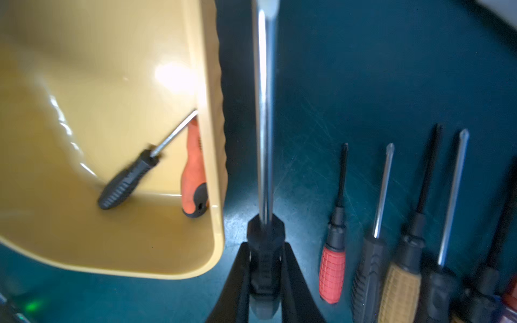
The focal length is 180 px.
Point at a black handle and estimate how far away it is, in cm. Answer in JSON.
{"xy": [121, 186], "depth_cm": 16.0}
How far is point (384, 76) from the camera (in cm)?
14.1
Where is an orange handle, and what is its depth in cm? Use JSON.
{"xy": [332, 259], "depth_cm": 14.6}
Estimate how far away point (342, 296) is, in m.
0.163
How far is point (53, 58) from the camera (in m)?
0.141
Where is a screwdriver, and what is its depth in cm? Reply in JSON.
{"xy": [367, 280], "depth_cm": 14.7}
